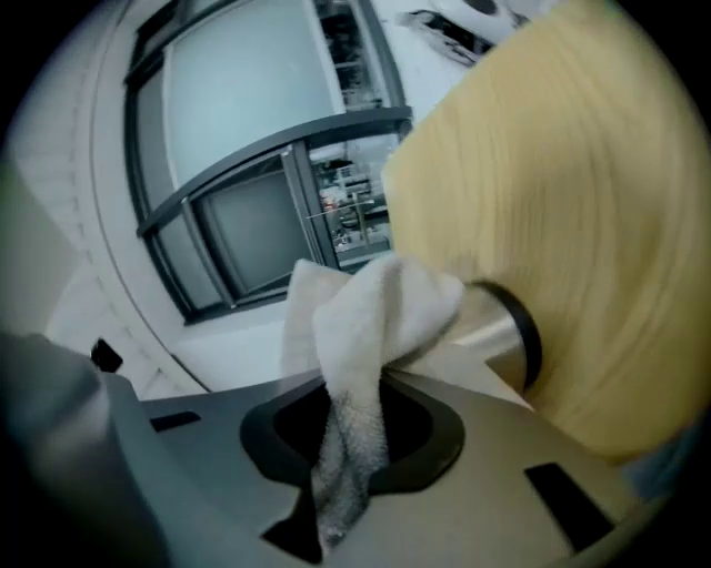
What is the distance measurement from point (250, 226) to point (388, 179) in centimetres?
110.0

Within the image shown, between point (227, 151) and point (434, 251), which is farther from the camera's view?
point (227, 151)

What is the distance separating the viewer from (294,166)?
0.780 metres

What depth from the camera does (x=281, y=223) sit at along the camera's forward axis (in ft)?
3.651

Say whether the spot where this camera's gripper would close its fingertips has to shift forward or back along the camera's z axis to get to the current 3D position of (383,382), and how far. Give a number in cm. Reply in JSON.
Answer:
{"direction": "back", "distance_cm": 2.7}

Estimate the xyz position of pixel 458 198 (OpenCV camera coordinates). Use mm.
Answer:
(121, -103, 169)

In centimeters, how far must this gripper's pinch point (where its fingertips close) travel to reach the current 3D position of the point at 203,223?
143.2

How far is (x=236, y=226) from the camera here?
1050 mm

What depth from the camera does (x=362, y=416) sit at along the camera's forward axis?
2.79 inches

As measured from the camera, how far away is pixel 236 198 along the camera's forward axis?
967 millimetres

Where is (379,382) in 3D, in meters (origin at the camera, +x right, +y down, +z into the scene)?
(0.012, 0.052, 0.081)

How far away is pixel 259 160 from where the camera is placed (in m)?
0.736

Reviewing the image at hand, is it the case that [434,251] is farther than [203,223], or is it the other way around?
[203,223]

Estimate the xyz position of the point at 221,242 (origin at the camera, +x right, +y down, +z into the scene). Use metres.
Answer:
(-1.015, -0.321, 1.046)

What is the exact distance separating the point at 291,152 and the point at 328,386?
1.069 metres

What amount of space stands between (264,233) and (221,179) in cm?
47.3

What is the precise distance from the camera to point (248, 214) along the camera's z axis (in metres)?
1.036

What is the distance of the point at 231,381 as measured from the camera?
1103 millimetres

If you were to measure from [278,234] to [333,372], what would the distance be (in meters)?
1.269

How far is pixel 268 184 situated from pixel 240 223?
34.9 cm

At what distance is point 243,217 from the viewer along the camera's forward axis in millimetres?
1039

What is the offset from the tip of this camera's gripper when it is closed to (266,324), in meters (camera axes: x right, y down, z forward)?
(-0.524, 0.180, 0.797)

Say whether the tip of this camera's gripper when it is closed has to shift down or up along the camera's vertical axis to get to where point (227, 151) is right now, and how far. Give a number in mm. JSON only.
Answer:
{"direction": "up", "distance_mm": 869}

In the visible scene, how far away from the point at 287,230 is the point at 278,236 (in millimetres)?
85

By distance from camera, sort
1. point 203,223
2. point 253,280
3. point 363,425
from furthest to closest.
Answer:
point 253,280 > point 203,223 > point 363,425

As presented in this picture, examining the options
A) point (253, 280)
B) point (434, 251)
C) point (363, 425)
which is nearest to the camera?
point (363, 425)

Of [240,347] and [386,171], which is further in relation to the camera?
[240,347]
